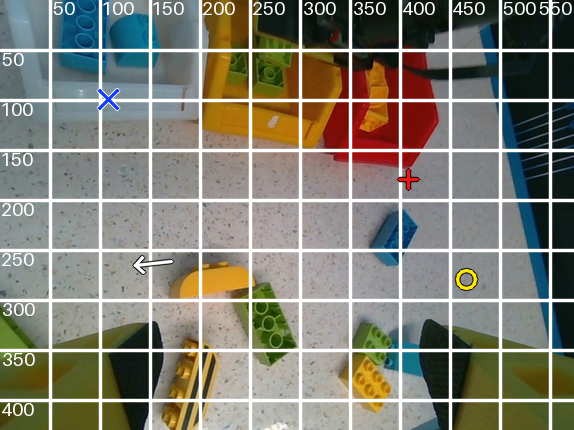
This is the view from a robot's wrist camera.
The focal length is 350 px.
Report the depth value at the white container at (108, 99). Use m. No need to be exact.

0.25

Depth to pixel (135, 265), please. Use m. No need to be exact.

0.28

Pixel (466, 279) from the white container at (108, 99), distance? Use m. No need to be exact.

0.49

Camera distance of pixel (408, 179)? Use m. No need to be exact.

0.47

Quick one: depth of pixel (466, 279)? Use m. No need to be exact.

0.50

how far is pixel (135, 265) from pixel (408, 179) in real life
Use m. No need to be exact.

0.36

